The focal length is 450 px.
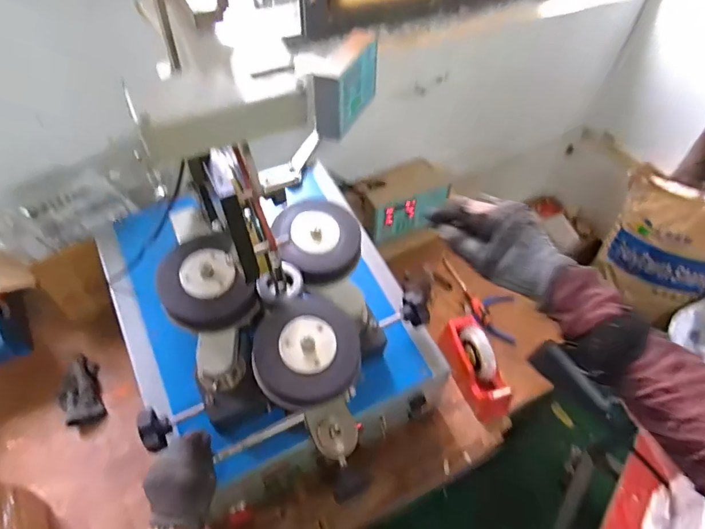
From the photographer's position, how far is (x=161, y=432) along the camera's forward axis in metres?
0.655

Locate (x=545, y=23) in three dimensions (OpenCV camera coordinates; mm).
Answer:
(551, -689, 1288)

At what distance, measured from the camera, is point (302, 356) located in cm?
55.2

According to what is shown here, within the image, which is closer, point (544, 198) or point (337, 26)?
point (337, 26)

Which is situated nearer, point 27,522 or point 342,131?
point 27,522

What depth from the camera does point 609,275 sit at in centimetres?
164.5

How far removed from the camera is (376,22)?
1.144m

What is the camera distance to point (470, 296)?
107.6 cm

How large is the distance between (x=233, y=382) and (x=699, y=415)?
56.6 centimetres

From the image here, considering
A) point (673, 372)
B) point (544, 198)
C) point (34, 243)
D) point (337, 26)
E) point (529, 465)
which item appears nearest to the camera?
point (673, 372)

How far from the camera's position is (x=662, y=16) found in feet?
4.549

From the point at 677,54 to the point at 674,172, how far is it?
37.0cm

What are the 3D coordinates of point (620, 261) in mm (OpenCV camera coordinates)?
(944, -9, 1584)

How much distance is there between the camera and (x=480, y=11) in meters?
1.214

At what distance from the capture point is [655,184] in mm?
1406

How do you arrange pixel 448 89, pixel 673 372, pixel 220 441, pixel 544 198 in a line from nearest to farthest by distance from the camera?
pixel 673 372, pixel 220 441, pixel 448 89, pixel 544 198

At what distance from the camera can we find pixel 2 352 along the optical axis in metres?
0.894

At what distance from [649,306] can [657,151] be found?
1.764ft

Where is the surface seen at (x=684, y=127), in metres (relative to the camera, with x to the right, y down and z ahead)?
(1.076, -0.444, 1.458)

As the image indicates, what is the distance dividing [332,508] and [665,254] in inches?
53.02

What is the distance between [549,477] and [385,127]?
122.1 cm

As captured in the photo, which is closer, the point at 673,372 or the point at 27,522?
the point at 673,372

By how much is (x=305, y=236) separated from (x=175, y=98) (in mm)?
379
